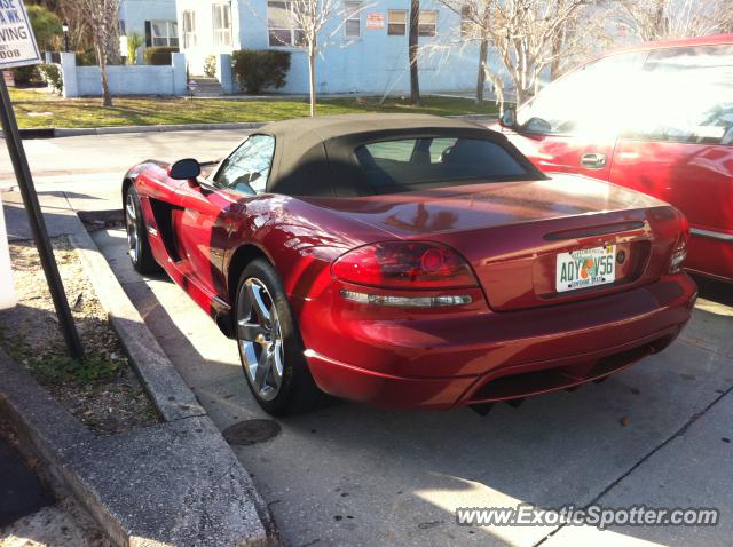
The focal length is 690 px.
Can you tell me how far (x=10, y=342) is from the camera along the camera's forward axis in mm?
4074

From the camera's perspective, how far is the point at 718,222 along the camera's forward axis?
429 cm

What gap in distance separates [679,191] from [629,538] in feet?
8.79

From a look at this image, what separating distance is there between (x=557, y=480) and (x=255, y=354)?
155 cm

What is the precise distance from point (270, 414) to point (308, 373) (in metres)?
0.41

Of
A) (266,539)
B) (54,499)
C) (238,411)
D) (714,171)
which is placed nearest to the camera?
(266,539)

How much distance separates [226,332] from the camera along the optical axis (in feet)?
12.4

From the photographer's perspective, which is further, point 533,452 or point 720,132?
point 720,132

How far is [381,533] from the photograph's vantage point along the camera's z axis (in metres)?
2.52

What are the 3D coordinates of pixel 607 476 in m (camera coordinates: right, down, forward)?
(1.01, 0.85, 2.86)

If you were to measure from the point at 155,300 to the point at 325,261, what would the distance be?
2619mm

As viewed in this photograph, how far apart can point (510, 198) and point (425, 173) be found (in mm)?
523

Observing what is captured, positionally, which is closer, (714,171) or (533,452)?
(533,452)

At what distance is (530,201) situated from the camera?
10.1 feet

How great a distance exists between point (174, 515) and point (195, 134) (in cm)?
1524

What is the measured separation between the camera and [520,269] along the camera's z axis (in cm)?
269

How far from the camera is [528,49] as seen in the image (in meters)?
10.4

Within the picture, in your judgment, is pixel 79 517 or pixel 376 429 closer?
pixel 79 517

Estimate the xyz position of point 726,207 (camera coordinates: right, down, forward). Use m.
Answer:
(2.22, -0.41, 4.23)

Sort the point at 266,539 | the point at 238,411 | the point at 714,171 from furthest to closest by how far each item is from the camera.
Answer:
the point at 714,171, the point at 238,411, the point at 266,539

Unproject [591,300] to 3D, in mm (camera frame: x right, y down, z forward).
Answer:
(939, 112, 2859)

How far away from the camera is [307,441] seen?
3.15 metres

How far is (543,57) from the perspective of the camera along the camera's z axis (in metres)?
11.2
